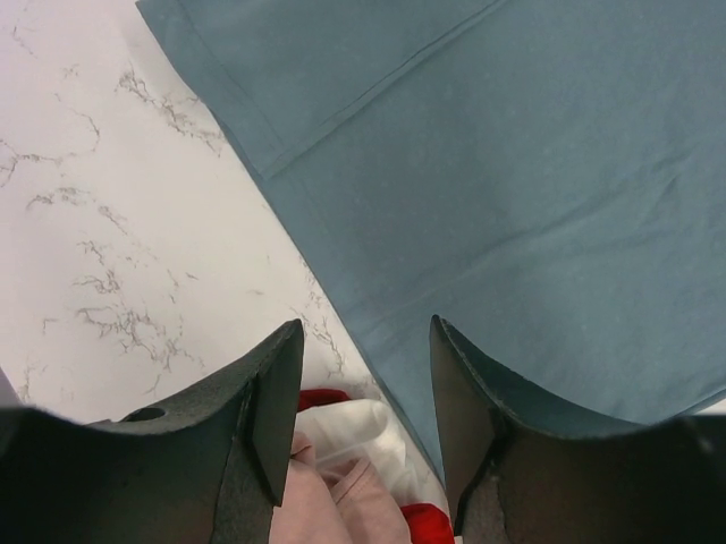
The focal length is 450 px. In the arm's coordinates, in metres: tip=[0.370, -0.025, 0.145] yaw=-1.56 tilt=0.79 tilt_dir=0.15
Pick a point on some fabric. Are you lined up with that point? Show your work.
Fabric: at (503, 167)
Where the gripper would land, going straight down: (397, 282)
Offset right in the image ~ 0.063 m
Offset up in the image ~ 0.069 m
Image right, in the arm's axes = (cos(yaw), sin(yaw)) = (cos(-1.56), sin(-1.56)) = (0.011, -1.000)
Image up, in the arm's axes = (-sin(yaw), cos(yaw)) = (1.000, 0.011)
Move = offset right * image right + offset up * image up = 0.063 * (0.011, -1.000) + 0.069 * (1.000, 0.011) = (0.070, -0.062) m
Goal = tip + move = (0.370, -0.025) + (0.070, -0.062) = (0.440, -0.087) m
Length of the move = sqrt(0.070**2 + (-0.062)**2) = 0.094 m
Lined up (within 0.02 m)? 0.094 >= 0.02, so no
